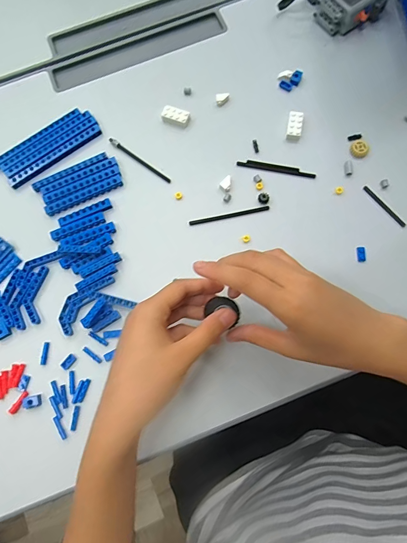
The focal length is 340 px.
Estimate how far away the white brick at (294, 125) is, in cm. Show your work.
Edge pixels: (297, 111), (293, 139)
Real span ≈ 3.4 cm
Span in the image = √((297 − 293)² + (139 − 111)²) = 28 px
Distance = focal length × real span / span in the image = 340 × 3.4 / 28 = 41.3 cm
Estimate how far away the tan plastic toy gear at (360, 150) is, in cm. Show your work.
Edge pixels: (349, 149), (369, 149)
Real span ≈ 2.4 cm
Span in the image = 369 − 349 = 20 px
Distance = focal length × real span / span in the image = 340 × 2.4 / 20 = 40.8 cm
